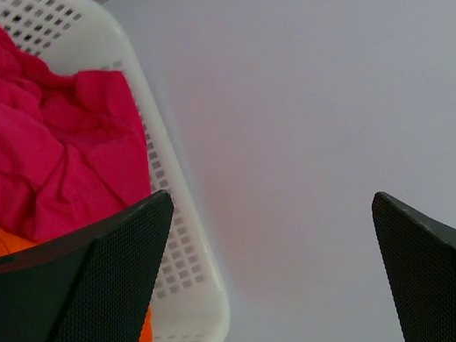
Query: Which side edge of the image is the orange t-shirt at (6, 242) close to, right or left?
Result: Left
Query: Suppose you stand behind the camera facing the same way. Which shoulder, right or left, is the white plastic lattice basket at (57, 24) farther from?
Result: Right
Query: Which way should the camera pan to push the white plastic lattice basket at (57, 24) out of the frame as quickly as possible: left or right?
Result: Right
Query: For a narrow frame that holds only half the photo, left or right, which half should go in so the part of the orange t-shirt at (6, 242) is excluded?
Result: Right
